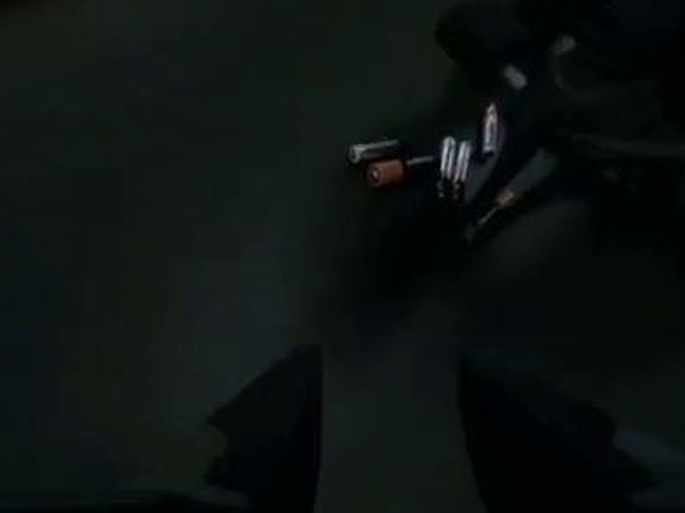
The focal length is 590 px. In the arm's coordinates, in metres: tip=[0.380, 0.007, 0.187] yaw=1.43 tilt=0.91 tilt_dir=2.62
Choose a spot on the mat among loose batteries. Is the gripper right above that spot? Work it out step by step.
Mat among loose batteries: pixel (406, 214)
Going straight down, the gripper lands at: (176, 487)
Offset right in the picture: about 0.118 m
Offset up in the picture: about 0.164 m
Picture right, in the arm's axes = (cos(yaw), sin(yaw)) = (cos(1.43), sin(1.43)) = (0.140, 0.990)
Picture up, in the arm's axes = (-sin(yaw), cos(yaw)) = (-0.990, 0.140)
Move = offset right * picture right + offset up * picture up = 0.118 * (0.140, 0.990) + 0.164 * (-0.990, 0.140) = (-0.146, 0.140) m
Target = tip + move = (0.380, 0.007) + (-0.146, 0.140) = (0.234, 0.147) m
Distance to move = sqrt((-0.146)^2 + 0.140^2) = 0.202 m
Lined up (within 0.02 m)? 0.202 >= 0.02, so no
